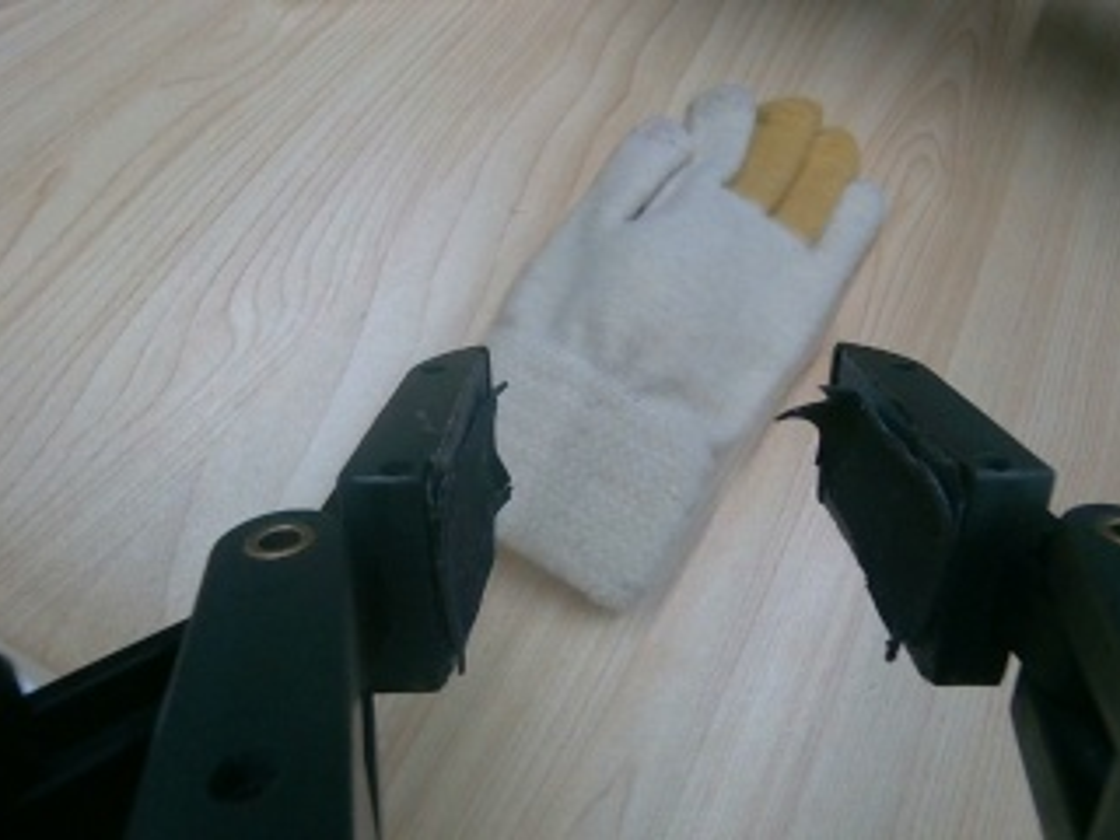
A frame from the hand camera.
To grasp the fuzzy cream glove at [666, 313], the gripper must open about 9 centimetres.
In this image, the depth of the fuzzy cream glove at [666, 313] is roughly 24 centimetres.
